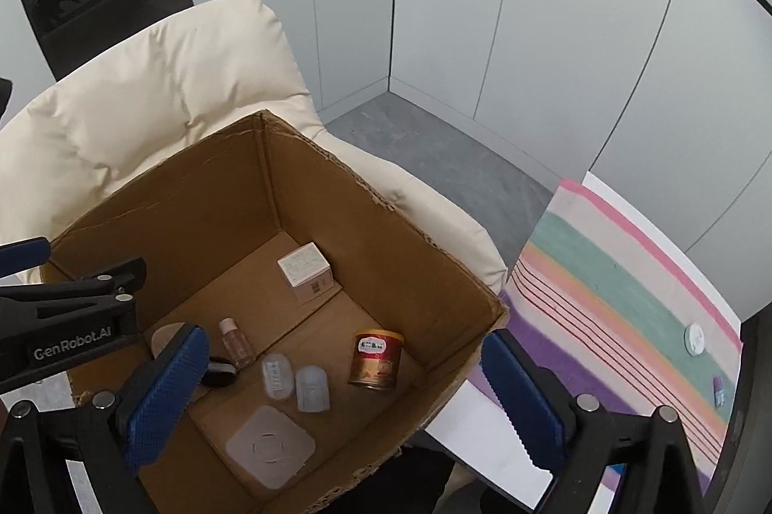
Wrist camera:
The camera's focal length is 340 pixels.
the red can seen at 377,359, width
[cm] 5.3 cm, roughly.
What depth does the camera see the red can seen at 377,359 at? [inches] Looks like 13.5 in.
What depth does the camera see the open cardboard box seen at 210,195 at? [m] The camera is 0.346 m from the open cardboard box seen at 210,195.
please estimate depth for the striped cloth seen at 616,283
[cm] Estimated at 38.2 cm.
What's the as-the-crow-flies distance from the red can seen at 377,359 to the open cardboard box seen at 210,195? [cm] Close to 25.2 cm.
